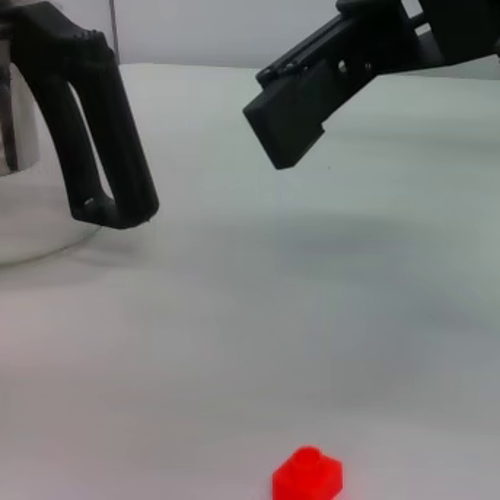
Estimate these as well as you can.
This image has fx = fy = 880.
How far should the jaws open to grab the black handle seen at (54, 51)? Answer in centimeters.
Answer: Approximately 4.1 centimeters
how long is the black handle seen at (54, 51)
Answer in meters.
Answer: Approximately 0.110 meters
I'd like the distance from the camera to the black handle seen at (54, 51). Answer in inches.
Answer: Approximately 15.4 inches
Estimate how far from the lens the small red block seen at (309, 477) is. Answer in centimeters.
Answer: Approximately 26.7 centimeters
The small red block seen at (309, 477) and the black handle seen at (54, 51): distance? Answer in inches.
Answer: Approximately 8.8 inches
